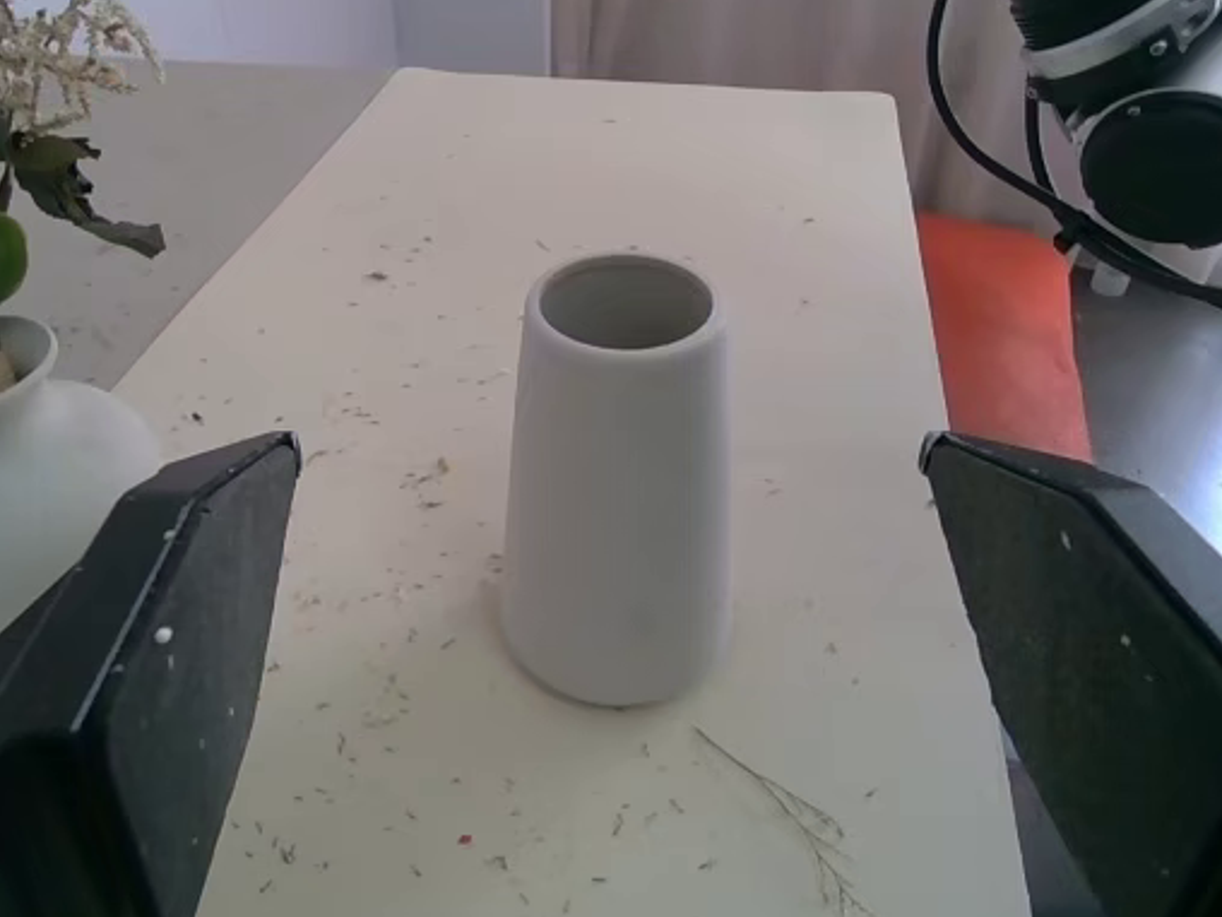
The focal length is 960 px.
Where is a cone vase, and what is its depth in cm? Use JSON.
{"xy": [617, 477], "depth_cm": 26.1}
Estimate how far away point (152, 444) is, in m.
0.284
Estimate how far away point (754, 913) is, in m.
0.263
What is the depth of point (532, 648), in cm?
31.2
